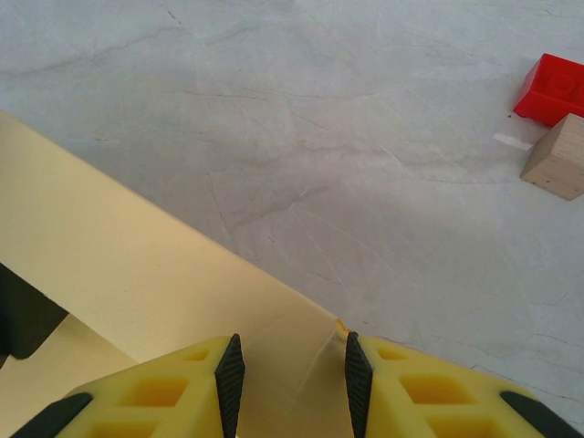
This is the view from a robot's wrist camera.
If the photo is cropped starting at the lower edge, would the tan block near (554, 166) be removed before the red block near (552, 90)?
Yes.
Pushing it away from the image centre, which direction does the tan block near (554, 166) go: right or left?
Right.
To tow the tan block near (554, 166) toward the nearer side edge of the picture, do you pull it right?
Yes.
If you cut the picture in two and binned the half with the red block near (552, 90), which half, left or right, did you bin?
Right.
